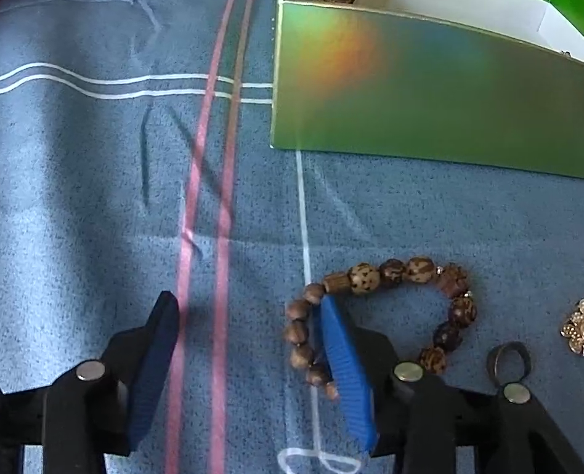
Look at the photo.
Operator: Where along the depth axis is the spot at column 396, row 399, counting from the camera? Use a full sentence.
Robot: From the viewpoint of this photo, the spot at column 396, row 399 is 7.6 centimetres away.
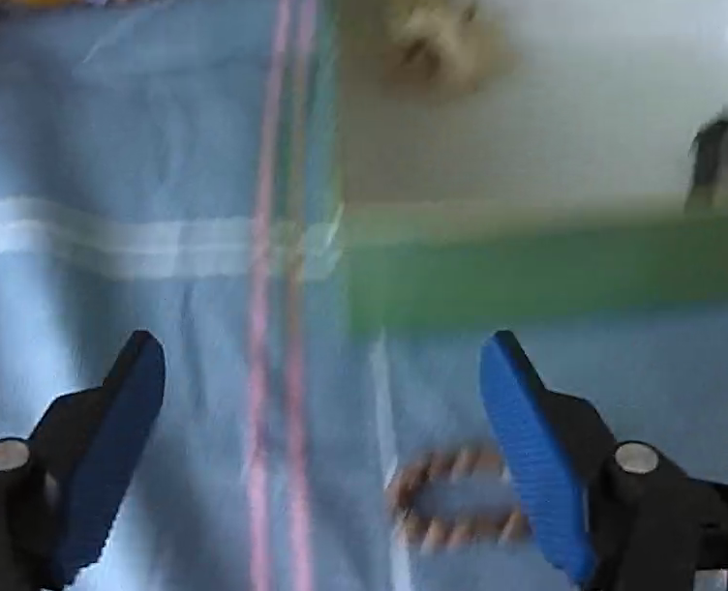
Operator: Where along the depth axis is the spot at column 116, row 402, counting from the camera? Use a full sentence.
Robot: From the viewpoint of this photo, the spot at column 116, row 402 is 8.9 centimetres away.
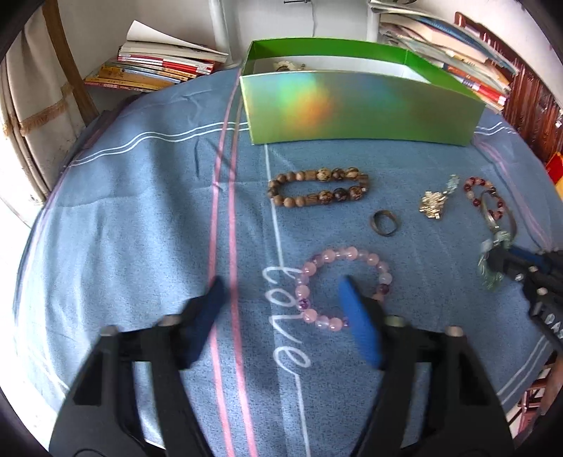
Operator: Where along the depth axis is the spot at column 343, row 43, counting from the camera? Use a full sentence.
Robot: From the viewpoint of this photo, the spot at column 343, row 43 is 24.4 centimetres away.
